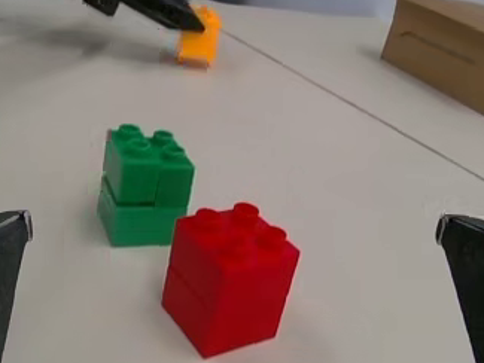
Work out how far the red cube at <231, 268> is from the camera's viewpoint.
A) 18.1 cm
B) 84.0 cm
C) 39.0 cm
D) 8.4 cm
A

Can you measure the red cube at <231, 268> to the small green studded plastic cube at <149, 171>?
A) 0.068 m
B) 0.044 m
A

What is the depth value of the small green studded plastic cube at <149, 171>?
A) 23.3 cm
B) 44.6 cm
A

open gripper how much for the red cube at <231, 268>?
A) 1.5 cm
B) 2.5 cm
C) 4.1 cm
C

